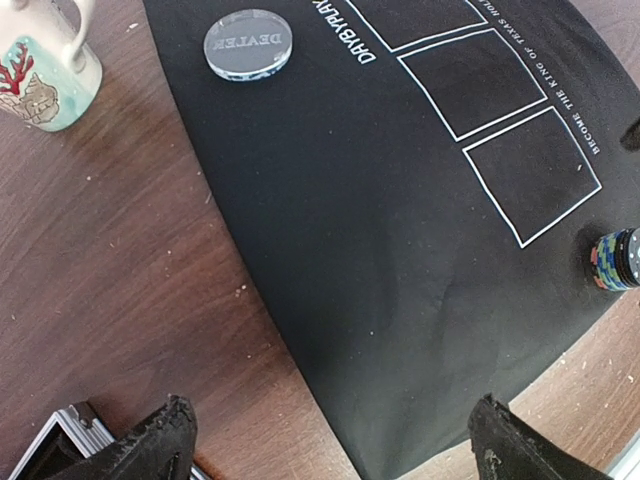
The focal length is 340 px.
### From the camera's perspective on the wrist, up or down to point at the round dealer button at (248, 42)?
That's a move up.

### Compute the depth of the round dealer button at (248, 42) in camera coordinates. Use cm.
About 19.0 centimeters from the camera.

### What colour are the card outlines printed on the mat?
The card outlines are white.

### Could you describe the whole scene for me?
A black poker mat with white printed card outlines and lettering lies on a reddish-brown wooden surface, with a clear round dealer button and a stack of chips on it. A mug with a sea-themed design stands at the upper left, and part of a silver-edged case shows at the lower left. Two dark gripper fingers reach in from the bottom edge.

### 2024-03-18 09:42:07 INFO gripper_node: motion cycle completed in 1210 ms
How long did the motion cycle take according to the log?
1210 ms

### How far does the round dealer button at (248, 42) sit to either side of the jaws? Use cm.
Something like 5.8 centimeters to the left.

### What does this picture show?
It shows a black poker mat with a dealer button and a stack of chips on a wooden surface, seen from above a gripper.

